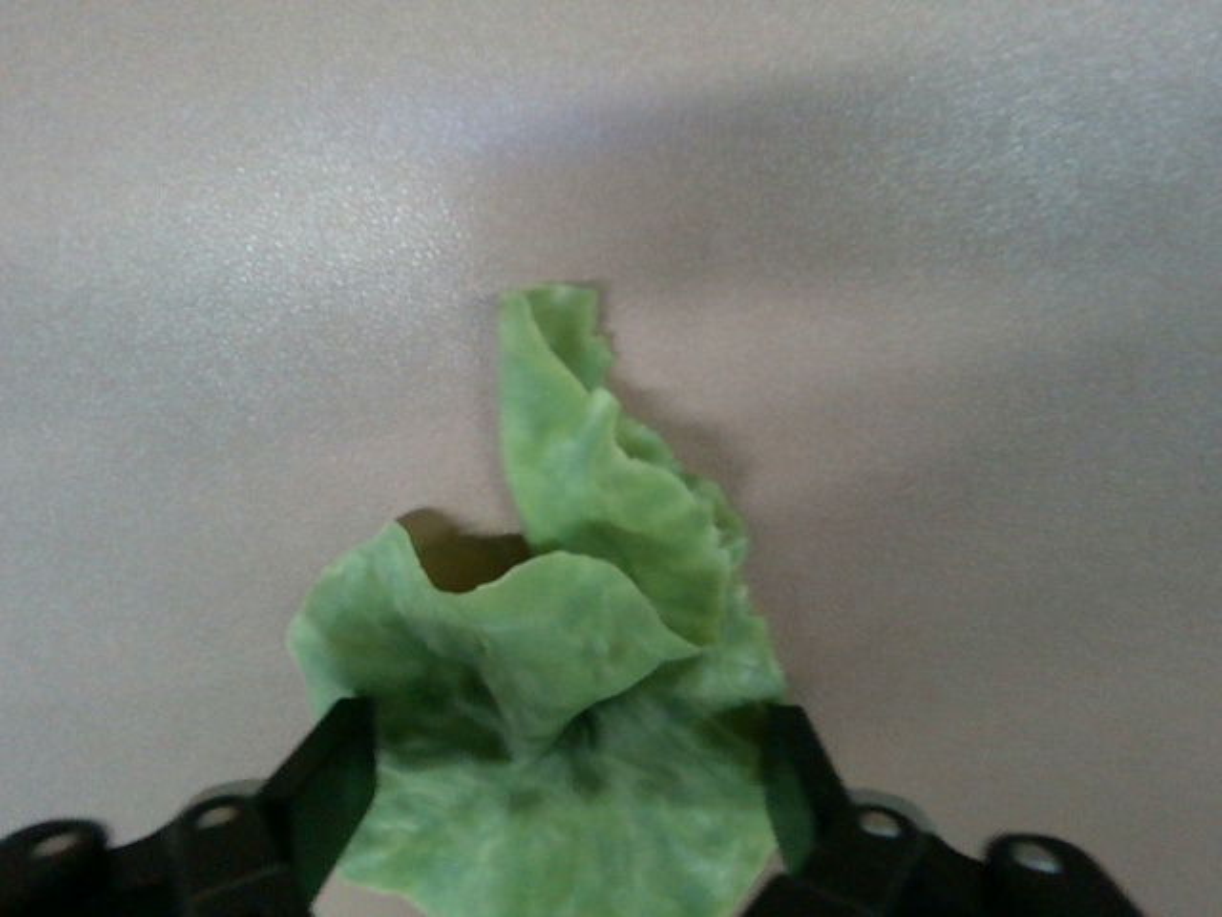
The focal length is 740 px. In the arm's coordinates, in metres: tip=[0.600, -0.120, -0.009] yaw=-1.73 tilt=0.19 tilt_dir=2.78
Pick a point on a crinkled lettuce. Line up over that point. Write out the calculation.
Crinkled lettuce: at (575, 631)
Spot straight below the gripper: (570, 746)
Gap right in the image: about 0.006 m
Gap up in the image: about 0.046 m
Image right, in the arm's axes = (cos(yaw), sin(yaw)) = (cos(-1.73), sin(-1.73)) = (-0.159, -0.987)
Image up, in the arm's axes = (-sin(yaw), cos(yaw)) = (0.987, -0.159)
Move = gap right * image right + gap up * image up = 0.006 * (-0.159, -0.987) + 0.046 * (0.987, -0.159) = (0.044, -0.013) m
Target = tip + move = (0.600, -0.120) + (0.044, -0.013) = (0.644, -0.133) m
Length of the move = sqrt(0.044^2 + (-0.013)^2) = 0.046 m
Already lined up (within 0.02 m)? 0.046 >= 0.02, so no
